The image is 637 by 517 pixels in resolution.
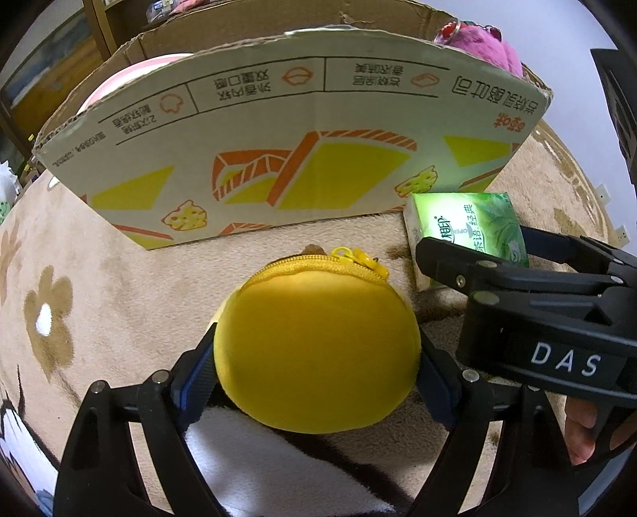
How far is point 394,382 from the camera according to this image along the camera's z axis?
0.082 metres

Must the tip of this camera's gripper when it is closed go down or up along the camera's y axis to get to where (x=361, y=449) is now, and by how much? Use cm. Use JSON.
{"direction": "down", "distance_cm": 6.8}

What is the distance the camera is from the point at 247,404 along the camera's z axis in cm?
8.1

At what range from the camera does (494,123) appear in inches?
2.98

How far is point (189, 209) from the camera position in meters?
0.111

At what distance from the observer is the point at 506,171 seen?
0.555 ft

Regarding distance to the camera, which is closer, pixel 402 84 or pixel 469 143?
pixel 402 84

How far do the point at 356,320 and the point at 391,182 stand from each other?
73 mm

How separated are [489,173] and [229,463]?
8.91 inches

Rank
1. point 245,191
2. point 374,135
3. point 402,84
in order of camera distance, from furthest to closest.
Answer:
point 245,191
point 374,135
point 402,84

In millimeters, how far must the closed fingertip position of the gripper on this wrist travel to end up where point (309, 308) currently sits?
49

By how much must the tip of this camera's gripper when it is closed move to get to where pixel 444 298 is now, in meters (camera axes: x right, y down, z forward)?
(0.078, -0.011, 0.001)

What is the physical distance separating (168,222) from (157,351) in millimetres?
77

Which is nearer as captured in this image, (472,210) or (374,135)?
(374,135)

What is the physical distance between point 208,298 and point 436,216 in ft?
0.437

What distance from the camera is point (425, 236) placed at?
11.3 centimetres

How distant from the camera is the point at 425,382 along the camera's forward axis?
0.260 ft

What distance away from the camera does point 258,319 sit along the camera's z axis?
85mm

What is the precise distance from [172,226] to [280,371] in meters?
0.098

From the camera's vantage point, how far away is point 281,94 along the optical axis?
0.063 meters

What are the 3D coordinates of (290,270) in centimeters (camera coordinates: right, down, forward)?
(-0.9, 0.4, 8.9)

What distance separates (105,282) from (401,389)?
197 mm

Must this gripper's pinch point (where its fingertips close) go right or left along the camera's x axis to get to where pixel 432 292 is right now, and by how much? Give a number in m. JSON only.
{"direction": "right", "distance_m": 0.069}

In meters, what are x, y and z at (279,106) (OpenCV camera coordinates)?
(-0.011, -0.049, 0.067)

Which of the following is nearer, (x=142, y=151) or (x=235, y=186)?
(x=142, y=151)

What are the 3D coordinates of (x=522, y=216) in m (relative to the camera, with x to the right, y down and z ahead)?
(0.179, -0.038, 0.153)

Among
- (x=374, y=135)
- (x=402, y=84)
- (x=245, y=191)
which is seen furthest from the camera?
(x=245, y=191)
